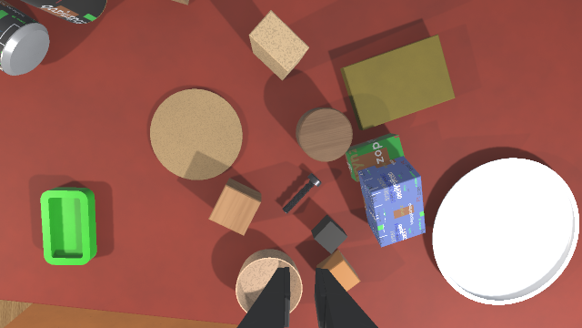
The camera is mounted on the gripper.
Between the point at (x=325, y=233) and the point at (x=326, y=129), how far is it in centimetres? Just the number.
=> 10.6
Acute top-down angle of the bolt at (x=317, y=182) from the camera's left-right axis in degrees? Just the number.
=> 46
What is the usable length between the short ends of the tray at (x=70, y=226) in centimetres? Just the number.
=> 6.1
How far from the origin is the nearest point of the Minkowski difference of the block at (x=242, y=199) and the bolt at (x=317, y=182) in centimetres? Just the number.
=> 2.5
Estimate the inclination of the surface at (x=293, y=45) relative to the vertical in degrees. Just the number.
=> 90
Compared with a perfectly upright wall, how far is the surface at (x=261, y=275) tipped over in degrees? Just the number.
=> 90
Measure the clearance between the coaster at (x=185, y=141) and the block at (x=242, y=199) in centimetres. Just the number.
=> 0.9
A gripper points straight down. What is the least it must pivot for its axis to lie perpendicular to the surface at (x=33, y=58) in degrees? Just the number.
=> 90
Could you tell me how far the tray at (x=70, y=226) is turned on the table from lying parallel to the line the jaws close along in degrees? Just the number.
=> 90
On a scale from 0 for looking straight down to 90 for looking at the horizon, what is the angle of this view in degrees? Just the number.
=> 9
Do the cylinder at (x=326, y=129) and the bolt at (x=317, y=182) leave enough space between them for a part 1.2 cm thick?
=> yes
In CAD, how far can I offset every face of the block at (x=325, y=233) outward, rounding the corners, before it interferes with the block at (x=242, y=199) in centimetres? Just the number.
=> 6.6
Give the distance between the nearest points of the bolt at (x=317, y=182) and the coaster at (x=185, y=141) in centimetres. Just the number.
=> 6.9
